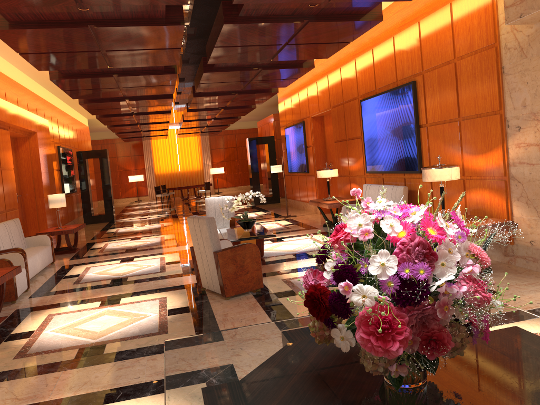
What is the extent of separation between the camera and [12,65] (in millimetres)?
10312

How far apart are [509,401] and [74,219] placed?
15.6m

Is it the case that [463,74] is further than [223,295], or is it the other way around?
[463,74]

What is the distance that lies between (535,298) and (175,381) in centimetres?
396

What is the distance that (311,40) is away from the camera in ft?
23.0

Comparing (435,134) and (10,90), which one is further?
(10,90)

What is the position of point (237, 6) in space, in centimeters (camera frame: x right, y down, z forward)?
(-41, -221, 584)

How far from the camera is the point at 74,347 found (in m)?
4.26

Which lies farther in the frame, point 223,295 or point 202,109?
point 202,109

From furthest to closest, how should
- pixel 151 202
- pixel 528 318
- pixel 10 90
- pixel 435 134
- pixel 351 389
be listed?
pixel 151 202, pixel 10 90, pixel 435 134, pixel 528 318, pixel 351 389

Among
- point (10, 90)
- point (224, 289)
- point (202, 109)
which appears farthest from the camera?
point (202, 109)

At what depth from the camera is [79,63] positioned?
23.2 feet

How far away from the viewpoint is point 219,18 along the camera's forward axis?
6148mm

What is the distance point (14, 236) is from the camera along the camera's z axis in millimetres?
7981

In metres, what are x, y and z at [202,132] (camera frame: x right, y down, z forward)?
(-3.33, -2.54, 22.95)

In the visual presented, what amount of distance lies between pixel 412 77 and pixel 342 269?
6.71 metres

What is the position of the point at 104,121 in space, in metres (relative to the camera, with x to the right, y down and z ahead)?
(-5.14, -1.95, 14.49)

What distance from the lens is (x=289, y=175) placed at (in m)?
15.2

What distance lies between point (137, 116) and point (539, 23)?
11.4m

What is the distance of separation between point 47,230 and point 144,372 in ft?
23.9

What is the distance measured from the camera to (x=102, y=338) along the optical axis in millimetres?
4434

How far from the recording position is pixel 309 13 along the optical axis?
236 inches

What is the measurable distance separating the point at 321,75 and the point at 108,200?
28.8 feet
